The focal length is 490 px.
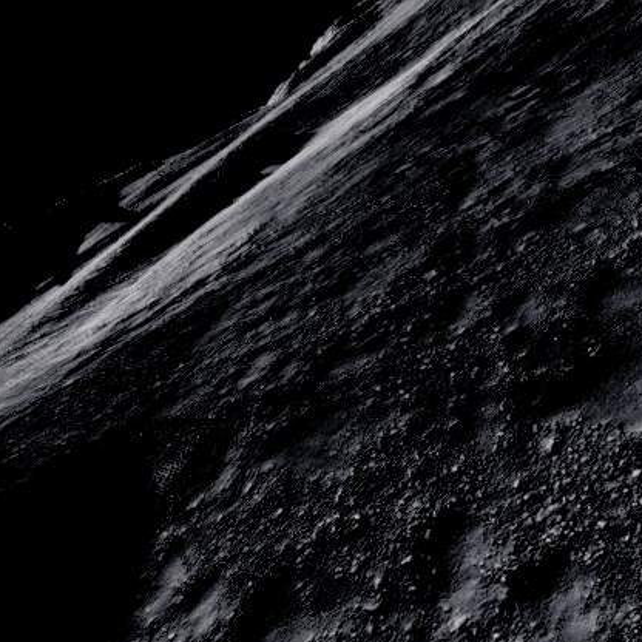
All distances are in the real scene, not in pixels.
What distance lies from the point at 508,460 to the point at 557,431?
24.5 inches

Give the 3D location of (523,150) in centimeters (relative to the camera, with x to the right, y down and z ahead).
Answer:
(457, -378, 1133)

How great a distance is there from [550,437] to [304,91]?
59998 millimetres

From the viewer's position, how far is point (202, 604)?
587cm

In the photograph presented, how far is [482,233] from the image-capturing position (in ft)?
30.4

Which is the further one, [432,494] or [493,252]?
[493,252]

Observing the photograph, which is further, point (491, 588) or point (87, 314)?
point (87, 314)

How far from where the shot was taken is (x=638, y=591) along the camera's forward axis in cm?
369

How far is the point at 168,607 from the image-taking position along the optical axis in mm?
6158

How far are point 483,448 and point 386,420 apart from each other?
1493 millimetres

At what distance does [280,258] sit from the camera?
13817 mm

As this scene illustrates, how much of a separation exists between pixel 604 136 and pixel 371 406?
7456mm

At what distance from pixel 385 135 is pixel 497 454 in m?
15.3

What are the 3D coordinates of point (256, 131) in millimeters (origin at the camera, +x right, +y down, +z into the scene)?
(-5947, -17675, 49008)

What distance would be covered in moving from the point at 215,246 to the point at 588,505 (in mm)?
17005

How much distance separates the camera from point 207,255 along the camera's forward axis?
739 inches

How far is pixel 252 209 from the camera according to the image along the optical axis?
69.8 ft

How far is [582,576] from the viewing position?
3.98 meters

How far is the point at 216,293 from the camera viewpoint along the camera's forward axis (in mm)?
14043

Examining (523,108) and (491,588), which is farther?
(523,108)

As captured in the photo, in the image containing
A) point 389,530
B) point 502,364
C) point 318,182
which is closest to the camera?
point 389,530

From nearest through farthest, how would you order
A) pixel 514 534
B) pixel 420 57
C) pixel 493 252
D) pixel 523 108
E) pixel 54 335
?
1. pixel 514 534
2. pixel 493 252
3. pixel 523 108
4. pixel 54 335
5. pixel 420 57

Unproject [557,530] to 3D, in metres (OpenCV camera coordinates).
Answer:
(2.23, 1.96, 4.39)
